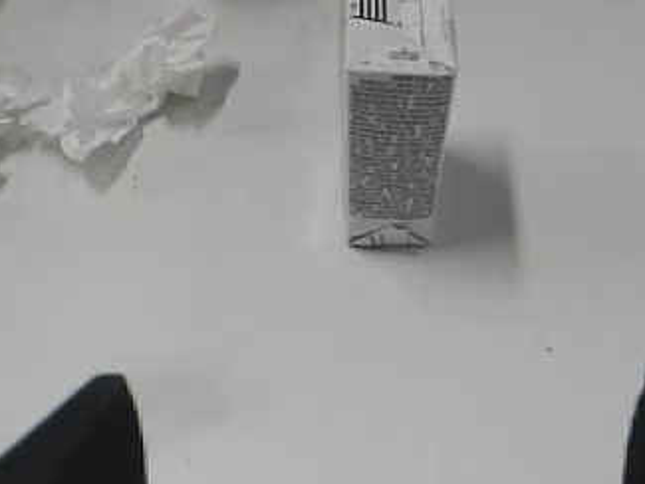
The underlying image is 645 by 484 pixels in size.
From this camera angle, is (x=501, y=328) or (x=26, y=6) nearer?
(x=501, y=328)

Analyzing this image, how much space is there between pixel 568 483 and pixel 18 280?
242 millimetres

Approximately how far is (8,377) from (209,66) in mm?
190

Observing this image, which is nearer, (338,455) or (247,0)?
(338,455)

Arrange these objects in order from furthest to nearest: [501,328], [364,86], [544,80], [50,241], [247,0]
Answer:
[247,0] > [544,80] > [50,241] > [501,328] > [364,86]

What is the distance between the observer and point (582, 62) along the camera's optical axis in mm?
488

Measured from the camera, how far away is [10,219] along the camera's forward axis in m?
0.449

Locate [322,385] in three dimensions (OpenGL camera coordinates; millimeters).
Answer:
(0, -57, -385)

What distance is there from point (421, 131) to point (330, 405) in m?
0.112

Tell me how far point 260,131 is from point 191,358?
12.7 cm

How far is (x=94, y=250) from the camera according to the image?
43.5 centimetres

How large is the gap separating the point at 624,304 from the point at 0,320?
25.8 cm

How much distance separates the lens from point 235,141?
470 millimetres

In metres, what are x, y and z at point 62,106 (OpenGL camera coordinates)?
(-0.122, 0.064, -0.473)

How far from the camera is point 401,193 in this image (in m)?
0.389

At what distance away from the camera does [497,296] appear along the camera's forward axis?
40.5 centimetres

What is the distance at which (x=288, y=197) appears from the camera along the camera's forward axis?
447mm

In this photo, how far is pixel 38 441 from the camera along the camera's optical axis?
10.3cm

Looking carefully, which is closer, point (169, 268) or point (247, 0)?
point (169, 268)

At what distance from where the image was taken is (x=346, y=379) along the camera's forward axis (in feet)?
1.267

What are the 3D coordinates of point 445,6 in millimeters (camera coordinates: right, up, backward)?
(47, 89, -368)

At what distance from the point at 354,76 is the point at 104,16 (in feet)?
0.769

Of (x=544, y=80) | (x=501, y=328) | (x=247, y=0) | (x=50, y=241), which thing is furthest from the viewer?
(x=247, y=0)
